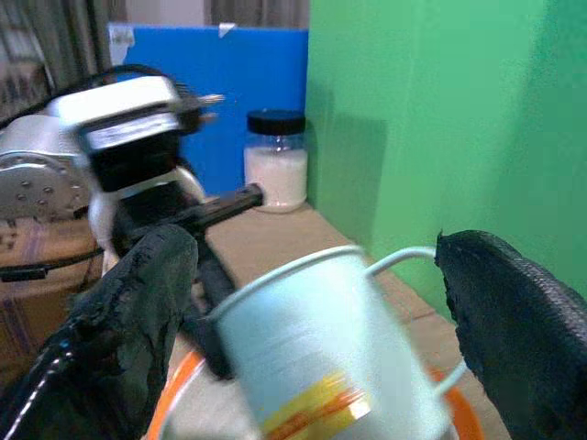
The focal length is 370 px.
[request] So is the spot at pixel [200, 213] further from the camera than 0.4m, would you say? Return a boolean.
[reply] false
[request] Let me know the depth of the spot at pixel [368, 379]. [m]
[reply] 0.150m
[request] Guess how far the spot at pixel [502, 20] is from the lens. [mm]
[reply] 288mm
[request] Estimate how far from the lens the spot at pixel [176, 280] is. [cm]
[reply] 8.6cm
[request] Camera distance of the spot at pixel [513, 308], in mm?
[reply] 70mm
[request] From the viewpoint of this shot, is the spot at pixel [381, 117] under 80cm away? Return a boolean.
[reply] true
